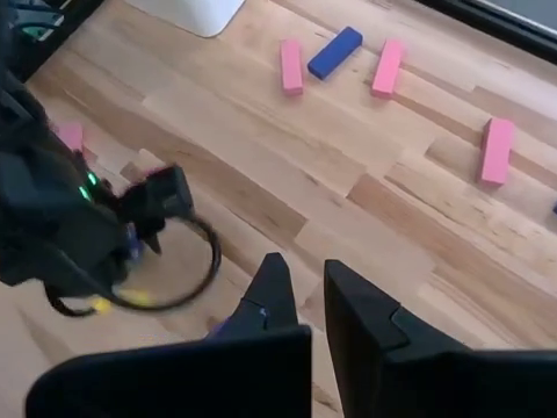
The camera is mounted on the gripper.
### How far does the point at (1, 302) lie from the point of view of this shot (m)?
About 0.453 m from the camera.

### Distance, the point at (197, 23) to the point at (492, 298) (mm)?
roughly 495 mm

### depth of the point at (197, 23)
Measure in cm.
The camera is 51.8 cm from the point at (197, 23).

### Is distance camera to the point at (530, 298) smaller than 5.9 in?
No

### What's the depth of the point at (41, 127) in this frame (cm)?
Maybe 25.6 cm.

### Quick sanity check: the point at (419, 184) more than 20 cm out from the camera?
Yes

